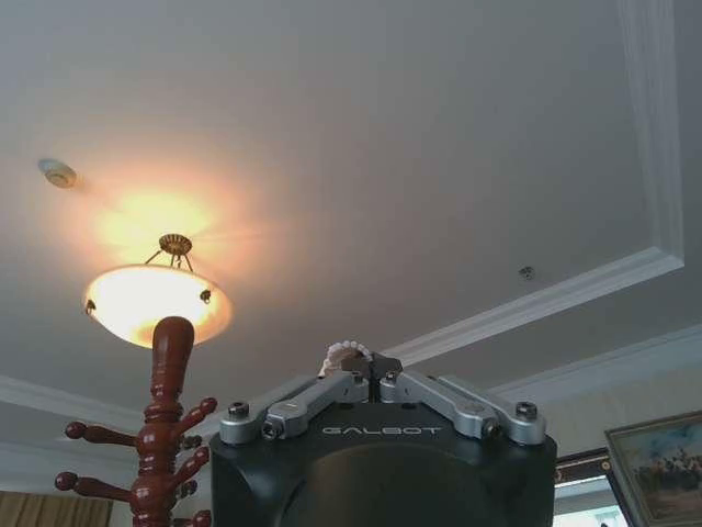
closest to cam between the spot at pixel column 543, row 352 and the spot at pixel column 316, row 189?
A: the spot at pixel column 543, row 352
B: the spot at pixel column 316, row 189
B
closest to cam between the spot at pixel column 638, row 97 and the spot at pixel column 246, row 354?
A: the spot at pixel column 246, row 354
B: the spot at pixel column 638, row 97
B
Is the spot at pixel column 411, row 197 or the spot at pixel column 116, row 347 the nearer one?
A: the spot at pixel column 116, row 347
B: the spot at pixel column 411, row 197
B
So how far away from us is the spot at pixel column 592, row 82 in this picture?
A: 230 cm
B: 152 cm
B
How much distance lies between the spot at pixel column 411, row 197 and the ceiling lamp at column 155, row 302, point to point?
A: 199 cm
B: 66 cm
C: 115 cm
C
